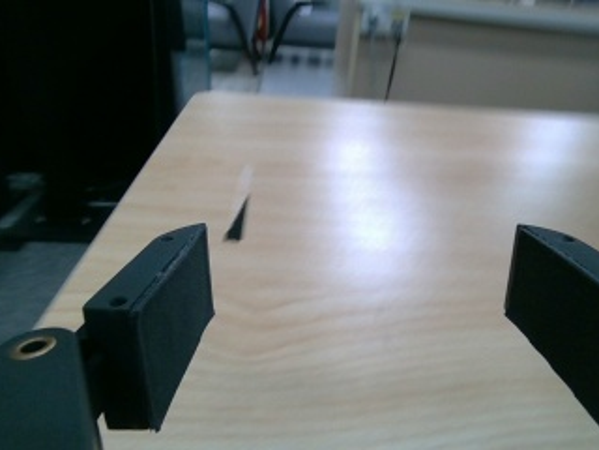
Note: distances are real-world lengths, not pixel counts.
distance the point at 511,29 to the point at 365,141 = 140.1 centimeters
Euclidean the point at 452,85–the point at 231,263 = 153.6 centimeters
viewer distance to the point at 564,162 = 37.0 centimeters
deeper object, the point at 453,302 vs the point at 511,29 = the point at 511,29
the point at 365,141 depth (from camera) = 38.0 centimeters
distance from the point at 371,323 to the point at 564,162 = 30.4 centimeters
viewer distance to the point at 231,263 = 22.0 centimeters
